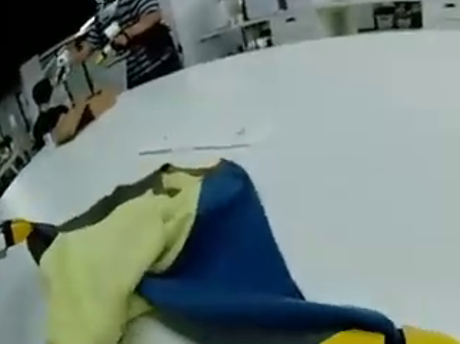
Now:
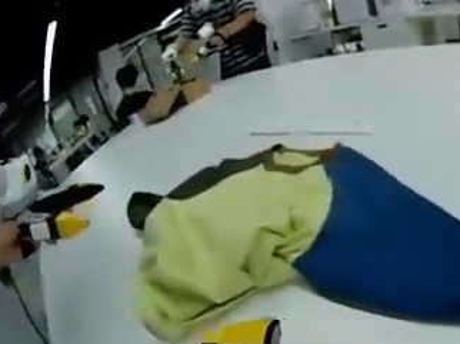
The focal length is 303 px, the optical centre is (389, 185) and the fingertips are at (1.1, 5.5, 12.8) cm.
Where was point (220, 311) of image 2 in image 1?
out of view
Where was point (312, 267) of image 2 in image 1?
[179, 297]
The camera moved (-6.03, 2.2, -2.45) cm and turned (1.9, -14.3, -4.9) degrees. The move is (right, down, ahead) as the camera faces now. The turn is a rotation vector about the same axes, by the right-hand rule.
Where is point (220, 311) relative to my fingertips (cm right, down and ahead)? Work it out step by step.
In image 1: out of view, so can't triangulate
Estimated depth: about 22.3 cm
Right of the camera: about -15.0 cm
Down from the camera: about 11.2 cm
Offset = (right, down, depth) - fingertips = (-15.0, 11.2, 22.3) - (1.1, 5.5, 12.8) = (-16.1, 5.7, 9.5) cm
Between the fingers? no
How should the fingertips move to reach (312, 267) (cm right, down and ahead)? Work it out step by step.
In image 1: (179, 297)
Lens distortion: too large to triangulate
Estimated depth: about 23.6 cm
Right of the camera: about -6.3 cm
Down from the camera: about 6.8 cm
Offset = (right, down, depth) - fingertips = (-6.3, 6.8, 23.6) - (1.1, 5.5, 12.8) = (-7.4, 1.3, 10.8) cm
Between the fingers? no
